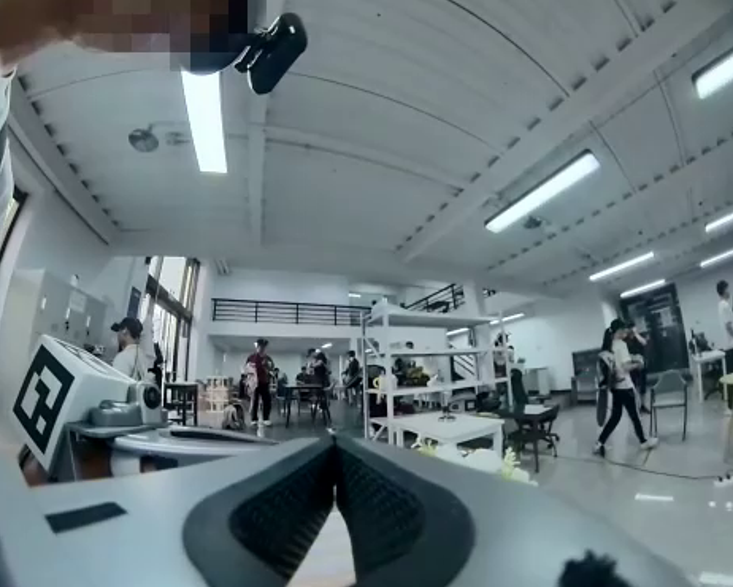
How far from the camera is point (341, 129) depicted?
1652mm

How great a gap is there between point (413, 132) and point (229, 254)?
2339mm

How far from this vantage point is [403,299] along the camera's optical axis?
6.229 metres

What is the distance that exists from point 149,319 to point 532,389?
788.7cm

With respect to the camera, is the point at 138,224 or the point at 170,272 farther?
the point at 170,272

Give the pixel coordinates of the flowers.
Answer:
(510,460)

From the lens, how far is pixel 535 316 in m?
5.248

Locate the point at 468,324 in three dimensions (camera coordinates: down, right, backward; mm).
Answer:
(440, 1530, -3447)

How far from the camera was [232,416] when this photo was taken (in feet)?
11.066

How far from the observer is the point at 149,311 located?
3.543 metres

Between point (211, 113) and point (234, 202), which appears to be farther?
point (234, 202)

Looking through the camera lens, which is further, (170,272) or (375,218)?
(170,272)

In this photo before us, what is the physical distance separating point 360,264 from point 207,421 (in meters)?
4.170

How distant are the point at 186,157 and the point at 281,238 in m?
1.476

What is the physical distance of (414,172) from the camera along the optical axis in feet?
6.966

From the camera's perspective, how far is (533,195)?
185.6 centimetres

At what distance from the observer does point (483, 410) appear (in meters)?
2.799

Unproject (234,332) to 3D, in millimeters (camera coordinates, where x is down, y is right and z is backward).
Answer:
(829, -2927, -4753)
